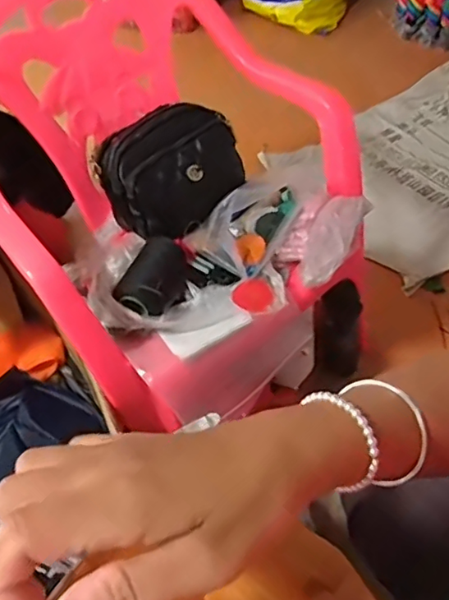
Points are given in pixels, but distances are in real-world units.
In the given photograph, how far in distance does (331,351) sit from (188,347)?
310mm

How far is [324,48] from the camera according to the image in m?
1.72

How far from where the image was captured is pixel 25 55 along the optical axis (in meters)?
0.73

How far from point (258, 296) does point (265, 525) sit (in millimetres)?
510

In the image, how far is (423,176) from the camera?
1.22 m

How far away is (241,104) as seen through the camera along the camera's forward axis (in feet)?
4.54

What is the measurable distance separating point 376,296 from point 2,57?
0.76 metres

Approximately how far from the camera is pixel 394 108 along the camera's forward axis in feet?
4.45

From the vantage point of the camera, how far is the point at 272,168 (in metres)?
1.40

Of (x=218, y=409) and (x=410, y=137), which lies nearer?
(x=218, y=409)

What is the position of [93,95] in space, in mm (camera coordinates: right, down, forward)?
(-191, -299, 804)

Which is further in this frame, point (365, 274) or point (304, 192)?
point (304, 192)

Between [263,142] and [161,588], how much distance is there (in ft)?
4.45

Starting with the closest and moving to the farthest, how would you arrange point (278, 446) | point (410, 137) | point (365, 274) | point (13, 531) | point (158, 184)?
point (13, 531) → point (278, 446) → point (158, 184) → point (365, 274) → point (410, 137)

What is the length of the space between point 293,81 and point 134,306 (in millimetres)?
381

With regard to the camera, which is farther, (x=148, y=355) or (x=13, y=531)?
(x=148, y=355)

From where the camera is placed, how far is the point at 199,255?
76.4 cm

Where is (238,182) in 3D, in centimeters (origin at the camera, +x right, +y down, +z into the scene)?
(2.1, -17.5, 81.1)

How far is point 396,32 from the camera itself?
1.60m

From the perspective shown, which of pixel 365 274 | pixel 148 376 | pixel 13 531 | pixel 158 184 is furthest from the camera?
pixel 365 274

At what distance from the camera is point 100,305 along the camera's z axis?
70.5cm

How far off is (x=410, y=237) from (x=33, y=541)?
1057 mm

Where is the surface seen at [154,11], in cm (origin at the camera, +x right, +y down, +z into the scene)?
(-10.2, -42.0, 79.2)
